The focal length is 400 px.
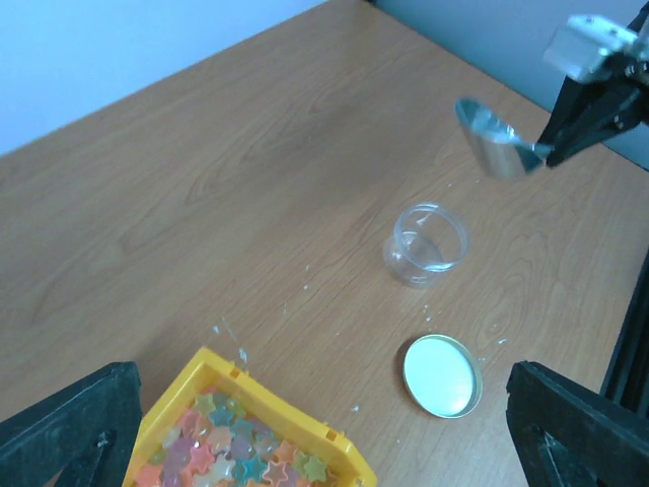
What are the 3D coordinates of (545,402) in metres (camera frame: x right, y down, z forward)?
(0.045, 0.031, 0.078)

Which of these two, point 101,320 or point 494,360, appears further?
point 494,360

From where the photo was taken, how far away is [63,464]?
2.72 inches

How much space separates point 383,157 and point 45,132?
17.68 inches

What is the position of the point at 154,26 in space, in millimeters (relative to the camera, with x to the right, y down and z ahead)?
(-223, -293, 527)

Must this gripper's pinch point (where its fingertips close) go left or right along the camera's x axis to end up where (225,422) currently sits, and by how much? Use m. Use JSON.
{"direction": "left", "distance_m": 0.084}

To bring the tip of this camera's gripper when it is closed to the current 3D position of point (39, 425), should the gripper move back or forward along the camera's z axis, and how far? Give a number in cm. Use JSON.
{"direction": "back", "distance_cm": 3.1}

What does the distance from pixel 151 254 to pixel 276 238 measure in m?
0.140

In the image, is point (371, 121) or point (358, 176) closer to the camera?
point (358, 176)

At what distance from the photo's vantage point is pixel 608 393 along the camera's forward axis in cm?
45.3

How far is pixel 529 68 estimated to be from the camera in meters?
0.764

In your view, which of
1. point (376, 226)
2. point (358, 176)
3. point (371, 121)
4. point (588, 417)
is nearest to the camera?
point (588, 417)

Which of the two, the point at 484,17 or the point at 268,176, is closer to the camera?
the point at 268,176

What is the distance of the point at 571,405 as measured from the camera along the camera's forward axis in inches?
2.76

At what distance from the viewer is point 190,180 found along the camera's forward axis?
1.638ft

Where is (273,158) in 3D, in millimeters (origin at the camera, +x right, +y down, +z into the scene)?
(-65, -118, 543)

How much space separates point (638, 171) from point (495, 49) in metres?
0.348

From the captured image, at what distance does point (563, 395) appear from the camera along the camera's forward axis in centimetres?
7.3

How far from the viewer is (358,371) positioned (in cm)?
40.7

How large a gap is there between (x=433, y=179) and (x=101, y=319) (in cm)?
45.6

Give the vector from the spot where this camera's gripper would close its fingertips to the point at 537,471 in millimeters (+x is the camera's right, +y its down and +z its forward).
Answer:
(44, 13, -14)

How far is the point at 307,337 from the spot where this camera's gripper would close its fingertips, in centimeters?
32.8

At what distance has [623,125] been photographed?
1.133ft

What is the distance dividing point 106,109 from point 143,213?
189 mm

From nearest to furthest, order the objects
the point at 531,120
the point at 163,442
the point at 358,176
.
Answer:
the point at 163,442 < the point at 358,176 < the point at 531,120

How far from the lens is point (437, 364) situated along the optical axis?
423 mm

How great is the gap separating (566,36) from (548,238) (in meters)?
0.333
